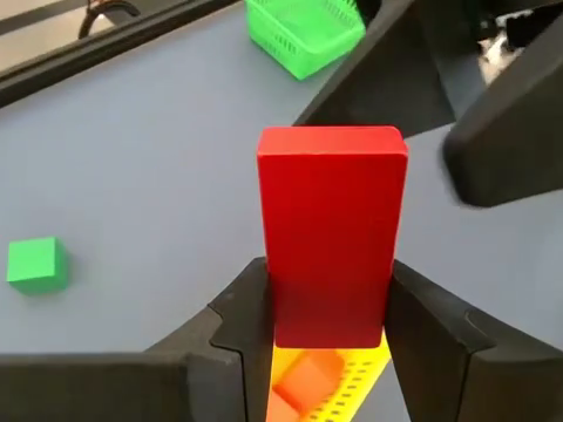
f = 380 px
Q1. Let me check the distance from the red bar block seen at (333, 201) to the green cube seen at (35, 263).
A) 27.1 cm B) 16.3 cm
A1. A) 27.1 cm

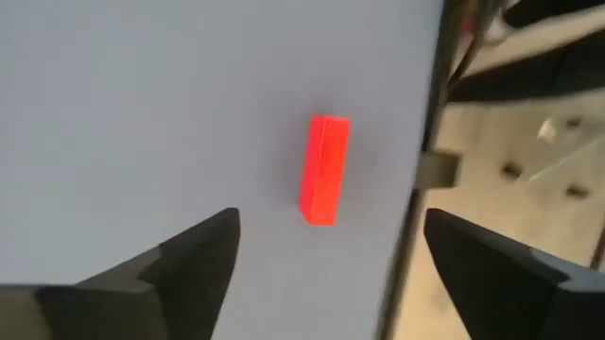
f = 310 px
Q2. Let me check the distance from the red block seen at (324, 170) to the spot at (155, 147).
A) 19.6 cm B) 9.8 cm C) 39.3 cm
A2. B) 9.8 cm

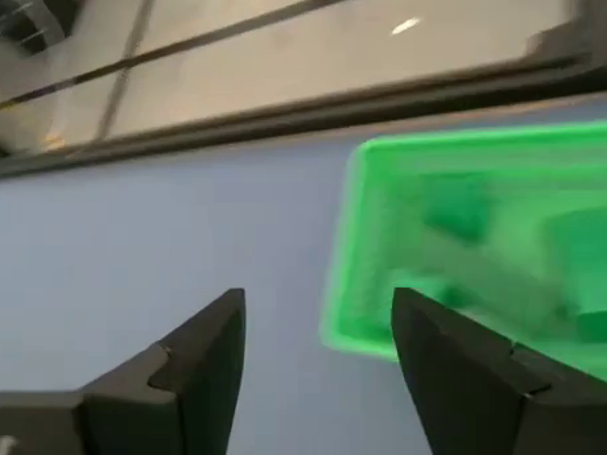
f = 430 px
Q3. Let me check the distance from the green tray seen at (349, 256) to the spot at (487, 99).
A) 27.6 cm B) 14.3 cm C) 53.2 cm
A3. B) 14.3 cm

